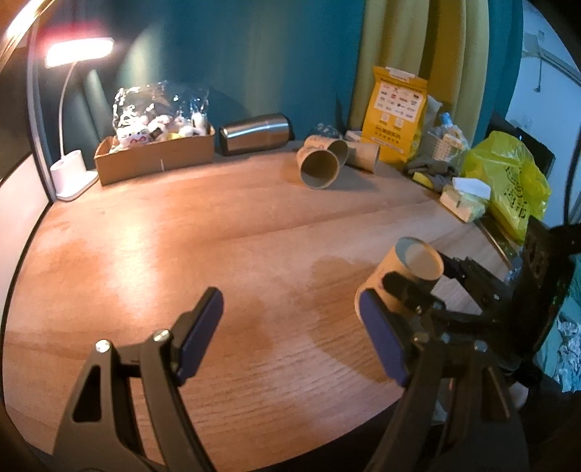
1. Which has the lower depth value, the spot at (122, 143) or the spot at (340, 334)?
the spot at (340, 334)
2. farther from camera: the spot at (365, 321) or the spot at (266, 171)?
the spot at (266, 171)
3. camera to the spot at (424, 316) distance pls
12.7 centimeters
4. Find the real distance, not the image one, between the spot at (340, 334) and the spot at (122, 143).
45.4 centimeters
5. distance from the spot at (424, 316) to the spot at (365, 321)?
6.1 centimeters
6. In this picture, how far from the camera is the spot at (121, 320)?
16.5 centimeters
7. How far does the camera sit from the spot at (111, 327)?
15.6 centimeters
